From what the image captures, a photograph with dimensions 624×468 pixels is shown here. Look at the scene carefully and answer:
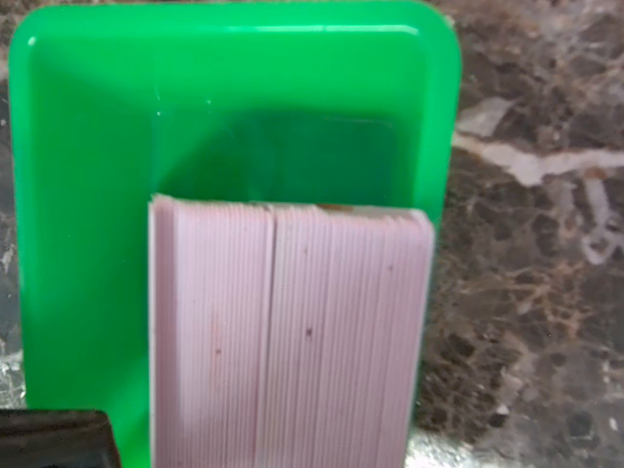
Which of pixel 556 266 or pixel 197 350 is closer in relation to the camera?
pixel 197 350

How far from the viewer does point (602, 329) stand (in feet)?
0.352

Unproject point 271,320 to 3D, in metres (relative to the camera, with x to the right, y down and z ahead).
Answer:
(-0.008, 0.016, 0.078)

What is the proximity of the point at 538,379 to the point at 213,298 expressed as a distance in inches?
3.64

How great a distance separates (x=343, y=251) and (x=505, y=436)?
0.082 meters

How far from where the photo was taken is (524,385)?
11.2cm

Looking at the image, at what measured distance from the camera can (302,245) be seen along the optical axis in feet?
0.249

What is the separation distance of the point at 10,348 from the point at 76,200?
87 mm

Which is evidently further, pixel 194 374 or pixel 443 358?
pixel 443 358

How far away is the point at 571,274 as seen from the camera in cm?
10.9

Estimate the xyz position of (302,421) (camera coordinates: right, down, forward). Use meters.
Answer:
(-0.002, 0.035, 0.077)

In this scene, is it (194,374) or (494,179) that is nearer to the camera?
(194,374)

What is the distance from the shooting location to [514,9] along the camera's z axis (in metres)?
0.110

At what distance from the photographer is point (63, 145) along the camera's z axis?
99 mm

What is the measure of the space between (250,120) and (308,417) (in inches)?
3.19

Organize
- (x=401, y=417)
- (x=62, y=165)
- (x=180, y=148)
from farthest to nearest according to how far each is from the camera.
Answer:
(x=180, y=148) > (x=62, y=165) > (x=401, y=417)

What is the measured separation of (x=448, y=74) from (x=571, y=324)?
7.5cm

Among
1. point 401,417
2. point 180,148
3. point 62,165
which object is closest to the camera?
point 401,417

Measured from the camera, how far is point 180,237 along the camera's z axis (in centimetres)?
8.1

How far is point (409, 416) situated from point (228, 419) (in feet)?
0.122

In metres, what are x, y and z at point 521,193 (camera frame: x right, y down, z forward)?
(0.055, -0.009, 0.111)

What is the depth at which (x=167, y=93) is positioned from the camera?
0.119m

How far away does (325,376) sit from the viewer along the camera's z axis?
2.98 inches
